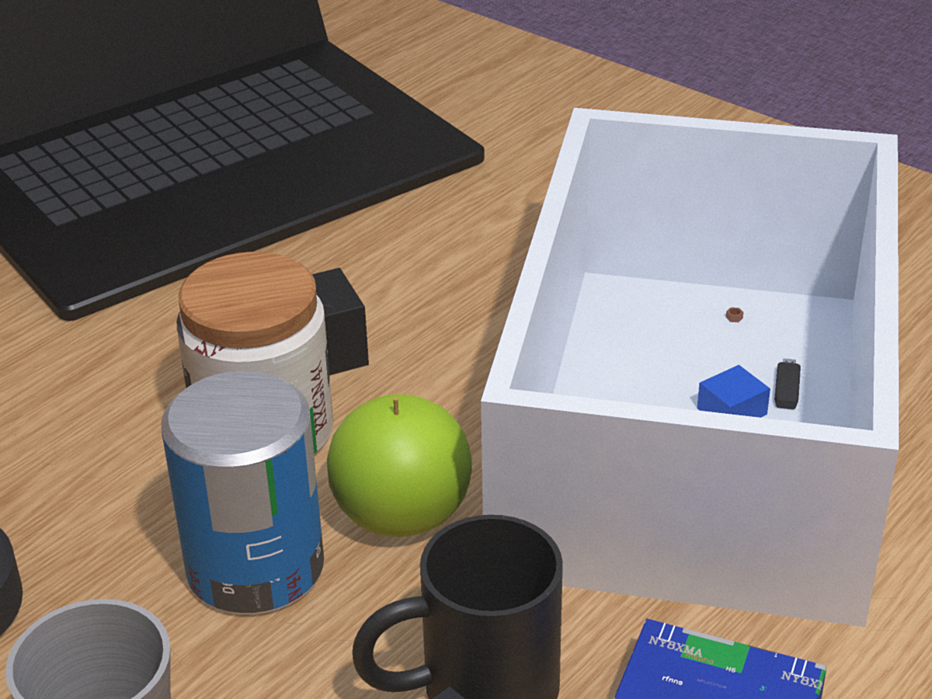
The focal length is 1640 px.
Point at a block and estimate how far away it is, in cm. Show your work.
Pixel: (734, 394)
Endpoints: (699, 385), (769, 393)
Apparent span = √((769 − 699)² + (393 − 385)²) = 70 px
Real span ≈ 4.1 cm
Depth = focal length × real span ÷ apparent span = 1640 × 4.1 ÷ 70 = 96.1 cm
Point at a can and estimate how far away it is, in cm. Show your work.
Pixel: (245, 491)
Endpoints: (229, 372), (259, 613)
Apparent span = √((259 − 229)² + (613 − 372)²) = 243 px
Real span ≈ 12.6 cm
Depth = focal length × real span ÷ apparent span = 1640 × 12.6 ÷ 243 = 85.0 cm
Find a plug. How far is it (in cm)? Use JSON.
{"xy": [787, 384], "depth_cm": 98.4}
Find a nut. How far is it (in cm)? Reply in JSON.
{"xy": [734, 314], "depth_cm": 104.5}
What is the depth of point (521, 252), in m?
1.12
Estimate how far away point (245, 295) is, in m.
0.90
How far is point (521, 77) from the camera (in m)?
1.32
